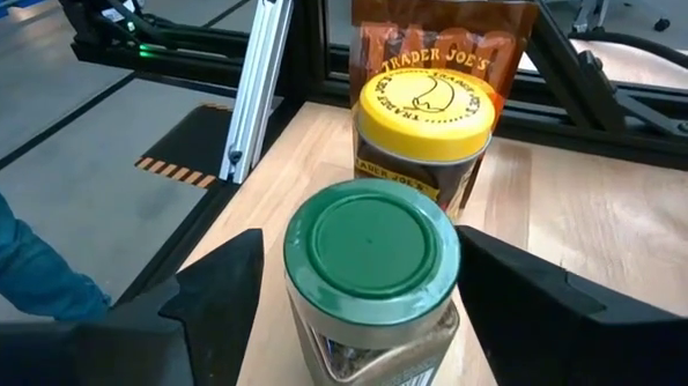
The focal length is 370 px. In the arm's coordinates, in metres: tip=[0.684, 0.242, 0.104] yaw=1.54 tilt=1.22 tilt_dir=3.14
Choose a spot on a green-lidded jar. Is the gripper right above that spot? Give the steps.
Green-lidded jar: pixel (370, 258)
Where the gripper would land: (356, 243)
Gap right in the image ≈ 0.003 m
Gap up in the image ≈ -0.014 m
Image right, in the arm's axes = (cos(yaw), sin(yaw)) = (cos(1.54), sin(1.54)) = (0.031, 1.000)
Image up, in the arm's axes = (-sin(yaw), cos(yaw)) = (-1.000, 0.031)
Move = gap right * image right + gap up * image up = 0.003 * (0.031, 1.000) + (-0.014) * (-1.000, 0.031) = (0.014, 0.003) m
Goal = tip + move = (0.684, 0.242) + (0.014, 0.003) = (0.698, 0.245) m
Length of the move = sqrt(0.014^2 + 0.003^2) = 0.014 m
Lined up (within 0.02 m)? 0.014 < 0.02, so yes
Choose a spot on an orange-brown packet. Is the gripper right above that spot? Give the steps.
Orange-brown packet: pixel (443, 34)
Where the gripper would land: (356, 243)
Gap right in the image ≈ 0.049 m
Gap up in the image ≈ 0.103 m
Image right, in the arm's axes = (cos(yaw), sin(yaw)) = (cos(1.54), sin(1.54)) = (0.031, 1.000)
Image up, in the arm's axes = (-sin(yaw), cos(yaw)) = (-1.000, 0.031)
Move = gap right * image right + gap up * image up = 0.049 * (0.031, 1.000) + 0.103 * (-1.000, 0.031) = (-0.101, 0.052) m
Goal = tip + move = (0.684, 0.242) + (-0.101, 0.052) = (0.583, 0.294) m
Length of the move = sqrt((-0.101)^2 + 0.052^2) = 0.114 m
Lined up (within 0.02 m)? 0.114 >= 0.02, so no
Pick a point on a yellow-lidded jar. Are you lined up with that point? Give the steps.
Yellow-lidded jar: pixel (424, 116)
Where the gripper would land: (356, 243)
Gap right in the image ≈ 0.027 m
Gap up in the image ≈ 0.038 m
Image right, in the arm's axes = (cos(yaw), sin(yaw)) = (cos(1.54), sin(1.54)) = (0.031, 1.000)
Image up, in the arm's axes = (-sin(yaw), cos(yaw)) = (-1.000, 0.031)
Move = gap right * image right + gap up * image up = 0.027 * (0.031, 1.000) + 0.038 * (-1.000, 0.031) = (-0.037, 0.028) m
Goal = tip + move = (0.684, 0.242) + (-0.037, 0.028) = (0.647, 0.270) m
Length of the move = sqrt((-0.037)^2 + 0.028^2) = 0.046 m
Lined up (within 0.02 m)? 0.046 >= 0.02, so no
